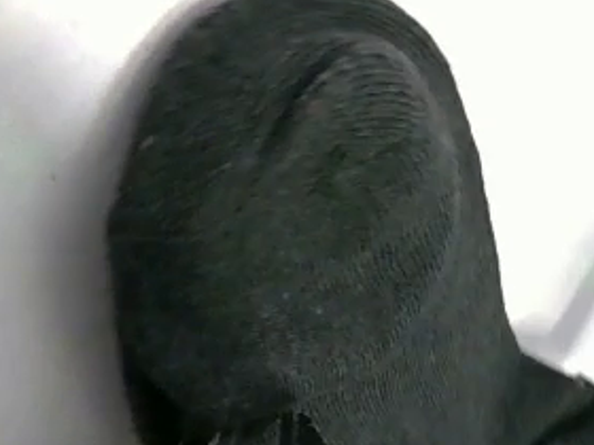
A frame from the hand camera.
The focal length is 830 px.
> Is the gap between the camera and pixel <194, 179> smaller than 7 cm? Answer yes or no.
no
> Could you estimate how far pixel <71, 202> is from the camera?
11 cm
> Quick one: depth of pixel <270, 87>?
12 cm
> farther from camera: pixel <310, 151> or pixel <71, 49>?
pixel <310, 151>
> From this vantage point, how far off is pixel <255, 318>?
13 cm
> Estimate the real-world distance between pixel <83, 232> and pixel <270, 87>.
3 cm
